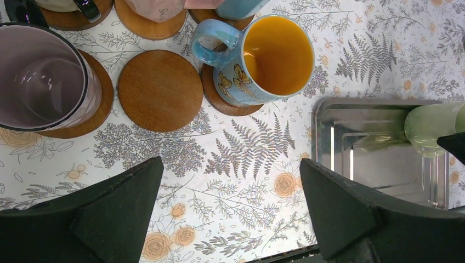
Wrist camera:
Which way in the frame, right or left, does the mauve mug located at (50, 89) need to be nudged to align with the gripper?
Answer:
right
I need the mauve mug located at (50, 89) at the blue butterfly mug located at (264, 67). Do I move it left or right in the picture?
Answer:
right
Seen from the wrist camera, is moving the bare brown coaster located at (159, 82) toward the blue butterfly mug located at (264, 67) a move to the right or to the left?
Answer:
right
